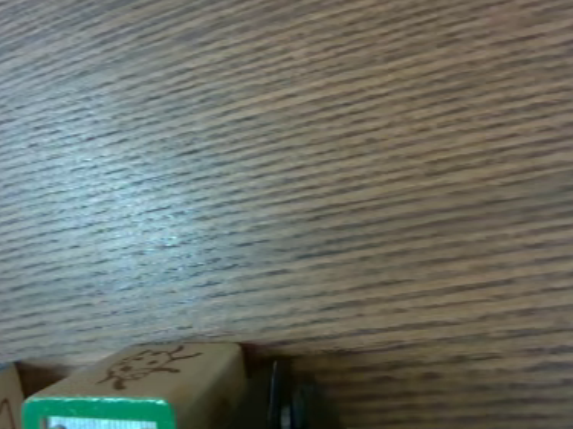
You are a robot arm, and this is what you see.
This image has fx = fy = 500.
Looking at this photo, what's the depth of the point at (329,125)? Give it in m.
0.097 m.
Estimate how far from the lens the point at (474,426) is. Give it in m.
0.092 m.
From the camera, how far is the point at (2,194)? Give it in m.
0.121 m.
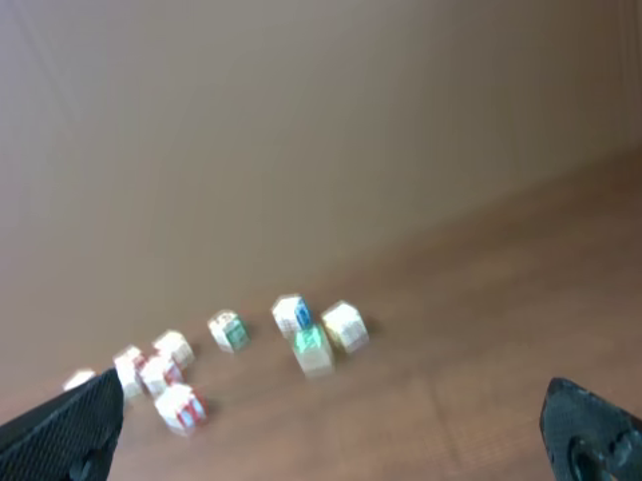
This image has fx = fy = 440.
Looking at this photo, what's the depth of the point at (329,275)? Give it in m.
0.620 m.
Estimate how far from the lens the point at (282,42) is. Give it in m.
0.546 m.
From the camera, how far is the point at (425,446)? Give it in m.
0.308 m.
